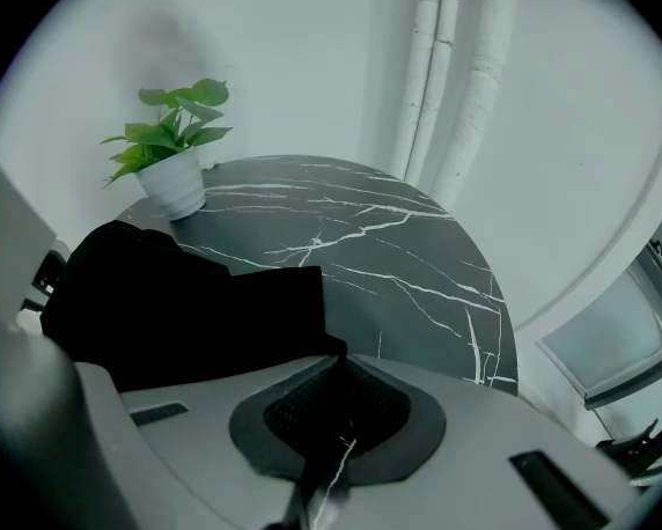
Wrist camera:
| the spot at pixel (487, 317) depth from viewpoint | 12.6 cm |
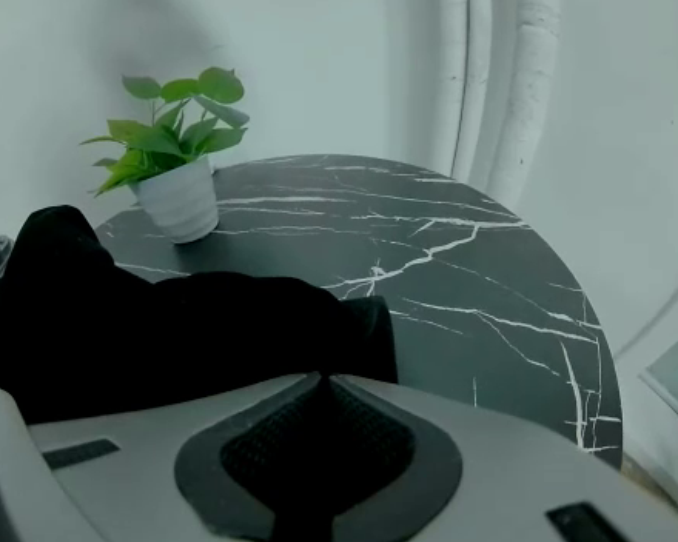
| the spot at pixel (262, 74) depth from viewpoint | 44.9 cm |
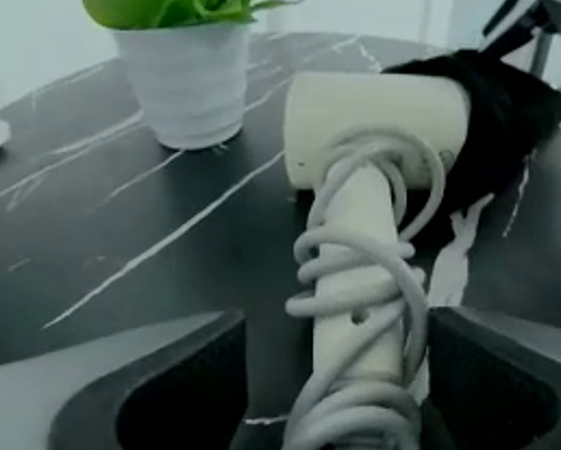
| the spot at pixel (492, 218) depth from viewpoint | 18.1 cm |
